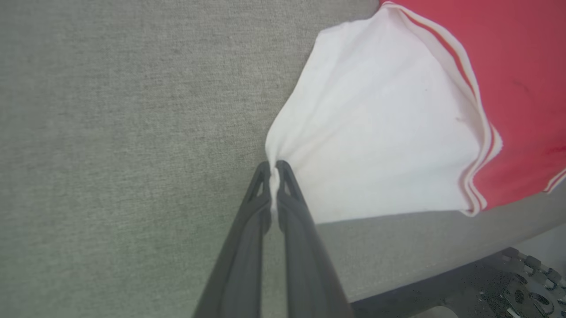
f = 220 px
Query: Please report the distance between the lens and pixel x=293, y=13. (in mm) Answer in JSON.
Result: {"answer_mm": 155}
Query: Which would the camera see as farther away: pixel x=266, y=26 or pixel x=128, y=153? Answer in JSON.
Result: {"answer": "pixel x=266, y=26"}
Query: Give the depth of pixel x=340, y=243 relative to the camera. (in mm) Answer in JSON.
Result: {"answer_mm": 142}
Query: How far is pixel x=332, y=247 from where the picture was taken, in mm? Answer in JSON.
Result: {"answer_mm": 140}
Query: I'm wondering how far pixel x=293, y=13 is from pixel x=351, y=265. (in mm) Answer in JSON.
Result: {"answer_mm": 181}
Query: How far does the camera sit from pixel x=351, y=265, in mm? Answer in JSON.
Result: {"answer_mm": 143}
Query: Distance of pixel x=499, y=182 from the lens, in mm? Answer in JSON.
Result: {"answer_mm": 171}
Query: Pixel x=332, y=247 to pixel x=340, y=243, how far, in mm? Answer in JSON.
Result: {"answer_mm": 6}
